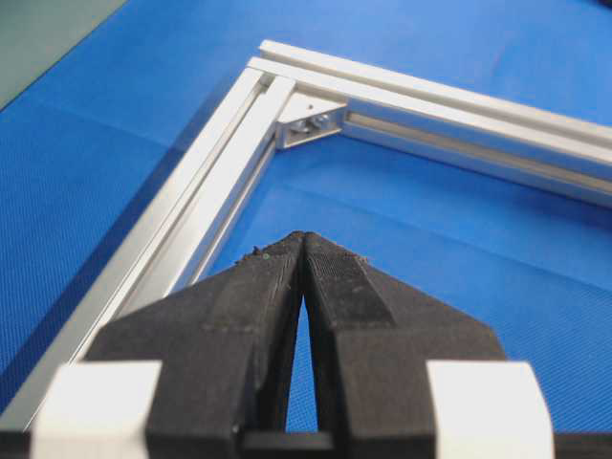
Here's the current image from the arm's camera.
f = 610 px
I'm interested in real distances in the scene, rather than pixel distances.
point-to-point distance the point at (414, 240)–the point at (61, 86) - 8.7 in.
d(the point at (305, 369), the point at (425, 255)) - 3.4 in.
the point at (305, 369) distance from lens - 9.5 in.
